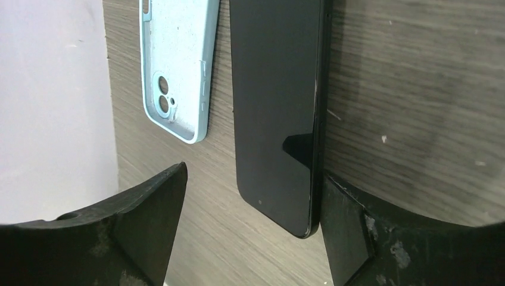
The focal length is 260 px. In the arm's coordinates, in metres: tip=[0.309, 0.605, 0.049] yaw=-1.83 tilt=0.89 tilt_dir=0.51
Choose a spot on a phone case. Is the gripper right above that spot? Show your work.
Phone case: at (179, 22)
Spot straight below the gripper: (263, 166)
Gap right in the image ≈ -0.085 m
Gap up in the image ≈ 0.091 m
Image right, in the arm's axes = (cos(yaw), sin(yaw)) = (cos(-1.83), sin(-1.83)) = (-0.256, -0.967)
Image up, in the arm's axes = (-sin(yaw), cos(yaw)) = (0.967, -0.256)
Move = gap right × image right + gap up × image up = -0.085 × (-0.256, -0.967) + 0.091 × (0.967, -0.256) = (0.110, 0.059) m
Goal = tip + move = (0.309, 0.605) + (0.110, 0.059) = (0.419, 0.664) m
Length of the move = √(0.110² + 0.059²) = 0.125 m
Lined up (within 0.02 m)? 0.125 ≥ 0.02, so no
